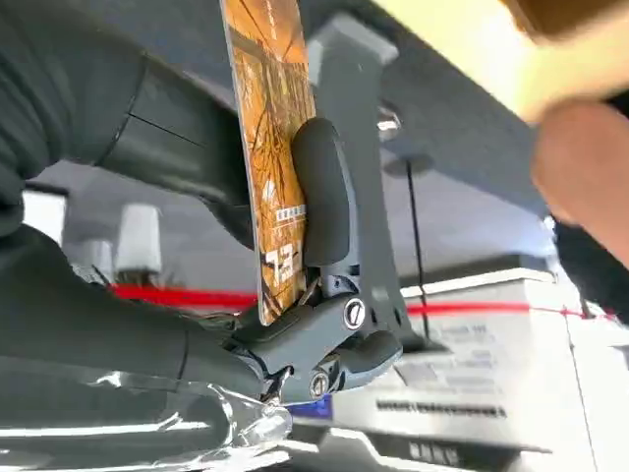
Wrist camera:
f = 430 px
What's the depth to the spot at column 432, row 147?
Depth: 218.9 centimetres.
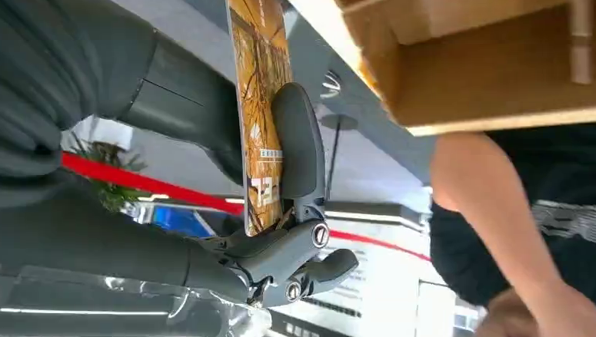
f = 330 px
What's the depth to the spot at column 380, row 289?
Depth: 433.7 centimetres.
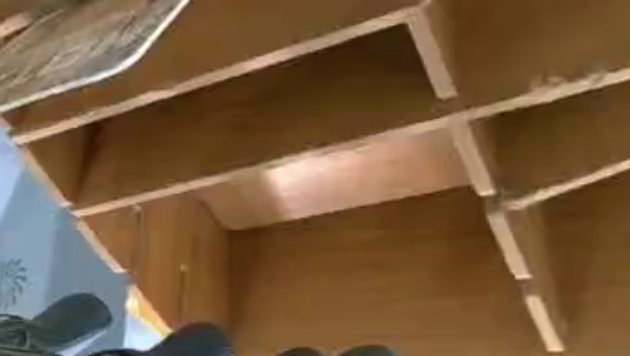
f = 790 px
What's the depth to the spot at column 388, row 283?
Depth: 22.7 centimetres.
